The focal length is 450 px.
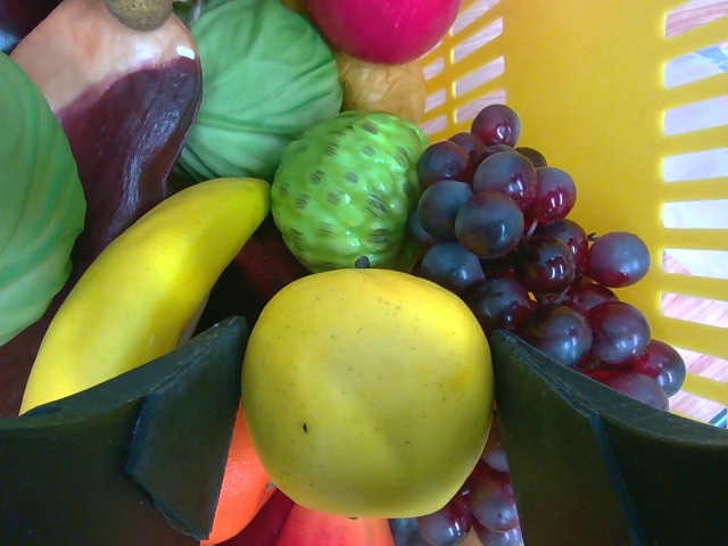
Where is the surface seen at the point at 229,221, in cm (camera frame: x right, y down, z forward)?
(-5.3, -2.1, 16.6)

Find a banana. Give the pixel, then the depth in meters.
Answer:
[137, 284], 0.133 meters

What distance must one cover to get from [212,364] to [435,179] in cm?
9.5

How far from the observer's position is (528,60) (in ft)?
0.65

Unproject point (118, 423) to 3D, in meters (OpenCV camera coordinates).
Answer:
(-0.041, 0.024, 0.072)

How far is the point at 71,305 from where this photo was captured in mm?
130

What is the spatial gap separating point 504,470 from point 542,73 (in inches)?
6.36

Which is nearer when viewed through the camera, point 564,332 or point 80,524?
point 80,524

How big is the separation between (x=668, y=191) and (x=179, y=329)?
17.0 cm

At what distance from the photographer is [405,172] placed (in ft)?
0.54

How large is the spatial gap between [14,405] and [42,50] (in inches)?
5.03

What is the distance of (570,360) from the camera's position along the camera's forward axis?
5.03 inches

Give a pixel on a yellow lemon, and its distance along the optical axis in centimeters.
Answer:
[367, 394], 10.3 centimeters

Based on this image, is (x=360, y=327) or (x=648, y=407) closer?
(x=648, y=407)

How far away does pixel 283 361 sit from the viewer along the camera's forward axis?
4.33 inches

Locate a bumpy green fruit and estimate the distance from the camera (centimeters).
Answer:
[347, 188], 16.2 centimeters

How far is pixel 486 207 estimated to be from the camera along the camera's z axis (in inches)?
5.13

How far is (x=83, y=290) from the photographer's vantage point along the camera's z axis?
0.432 feet

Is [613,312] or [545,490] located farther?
[613,312]

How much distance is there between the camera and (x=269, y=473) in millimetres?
115
